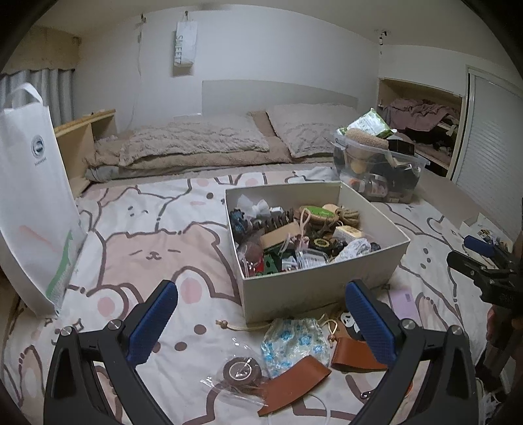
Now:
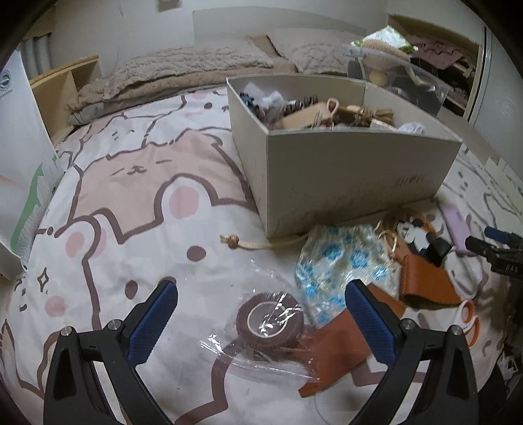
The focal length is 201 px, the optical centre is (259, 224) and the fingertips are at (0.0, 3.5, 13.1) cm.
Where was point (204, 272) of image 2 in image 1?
[204, 341]
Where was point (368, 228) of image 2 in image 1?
[312, 320]
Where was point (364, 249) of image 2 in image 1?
[309, 333]
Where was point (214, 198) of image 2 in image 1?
[212, 292]
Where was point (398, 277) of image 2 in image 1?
[333, 351]
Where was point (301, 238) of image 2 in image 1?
[267, 325]
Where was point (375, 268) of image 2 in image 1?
[315, 346]
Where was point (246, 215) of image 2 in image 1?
[233, 306]
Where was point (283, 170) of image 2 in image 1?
[253, 294]
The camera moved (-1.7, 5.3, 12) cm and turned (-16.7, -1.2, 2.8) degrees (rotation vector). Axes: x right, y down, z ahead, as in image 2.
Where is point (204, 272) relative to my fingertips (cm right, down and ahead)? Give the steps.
Same point in image 1: (204, 341)
Lens distortion: too large to triangulate
Depth ≈ 18.1 cm
Right of the camera ≈ -5.2 cm
Down from the camera ≈ 4.5 cm
Offset = (right, down, depth) - fingertips = (-5.2, 4.5, 18.1) - (0.0, 3.5, 13.1) = (-5.2, 1.0, 5.0) cm
Between the fingers? no
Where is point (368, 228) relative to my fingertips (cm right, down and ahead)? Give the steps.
Same point in image 1: (312, 320)
Lens distortion: large, but it mostly cancels out here
With the camera's turn undone = (312, 320) rotated by (16.7, 1.2, -2.8) degrees = (315, 253)
Shift in x = 315 - 368 = -53 px
Pixels from centre = 315 - 259 = 56 px
Depth = (focal length · move right - pixels from centre · move ahead) / shift = (201 · (-1.7) - 56 · 12) / (-53) = (-341.7 - 672) / (-53) = -1013.7 / (-53) = 19.1 cm
Right of the camera ≈ 11.5 cm
Down from the camera ≈ 0.4 cm
Offset = (right, down, depth) - fingertips = (11.5, 0.4, 19.1) - (0.0, 3.5, 13.1) = (11.5, -3.1, 6.0) cm
Between the fingers? no
